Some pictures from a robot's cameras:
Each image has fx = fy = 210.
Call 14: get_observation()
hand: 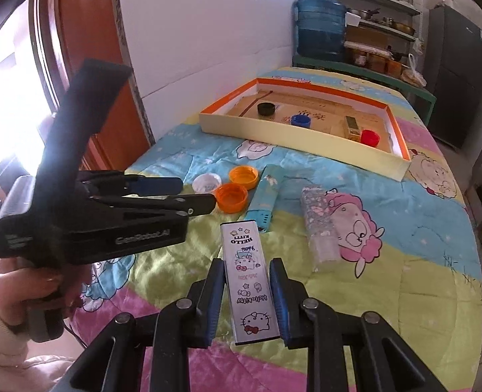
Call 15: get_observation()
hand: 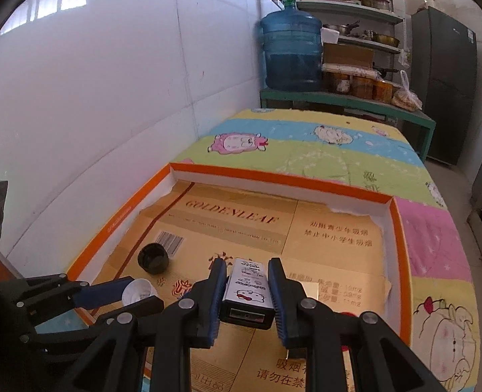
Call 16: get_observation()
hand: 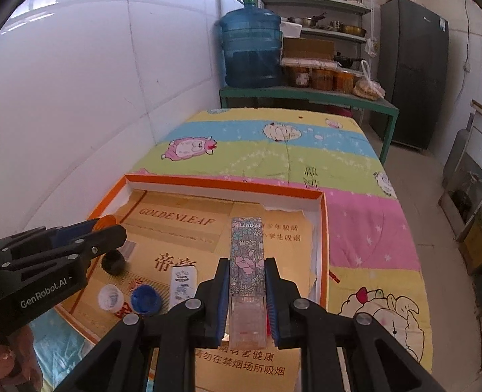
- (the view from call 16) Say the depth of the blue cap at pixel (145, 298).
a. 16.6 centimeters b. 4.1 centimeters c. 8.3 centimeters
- a
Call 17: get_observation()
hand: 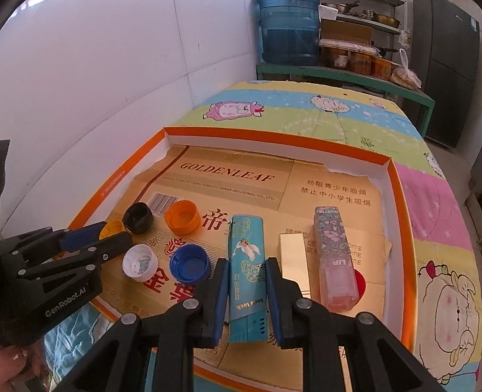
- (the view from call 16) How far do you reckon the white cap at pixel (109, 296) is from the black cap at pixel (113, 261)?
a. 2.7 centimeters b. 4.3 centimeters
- b
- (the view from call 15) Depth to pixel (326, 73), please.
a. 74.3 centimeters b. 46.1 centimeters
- a
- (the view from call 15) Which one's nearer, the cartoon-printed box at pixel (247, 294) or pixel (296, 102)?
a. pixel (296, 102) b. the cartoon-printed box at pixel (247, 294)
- b
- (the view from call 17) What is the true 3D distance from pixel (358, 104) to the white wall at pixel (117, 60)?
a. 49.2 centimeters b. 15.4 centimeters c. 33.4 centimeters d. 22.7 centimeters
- a
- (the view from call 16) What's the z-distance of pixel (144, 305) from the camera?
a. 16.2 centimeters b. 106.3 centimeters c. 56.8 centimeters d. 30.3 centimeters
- a
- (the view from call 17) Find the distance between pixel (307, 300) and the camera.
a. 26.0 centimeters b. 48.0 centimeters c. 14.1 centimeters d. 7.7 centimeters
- d
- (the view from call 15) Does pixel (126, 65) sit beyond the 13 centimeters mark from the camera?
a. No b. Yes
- b
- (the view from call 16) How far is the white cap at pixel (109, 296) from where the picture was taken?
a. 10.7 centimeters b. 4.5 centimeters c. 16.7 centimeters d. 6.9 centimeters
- c
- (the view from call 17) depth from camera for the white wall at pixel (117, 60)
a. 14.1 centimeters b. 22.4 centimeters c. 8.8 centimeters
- b
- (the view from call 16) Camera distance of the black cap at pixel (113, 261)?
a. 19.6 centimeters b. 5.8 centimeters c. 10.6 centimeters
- a
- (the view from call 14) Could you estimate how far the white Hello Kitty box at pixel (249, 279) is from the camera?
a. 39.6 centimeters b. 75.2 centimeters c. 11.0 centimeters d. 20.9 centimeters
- c
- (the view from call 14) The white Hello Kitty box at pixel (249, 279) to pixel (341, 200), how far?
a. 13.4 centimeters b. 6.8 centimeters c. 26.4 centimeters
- a
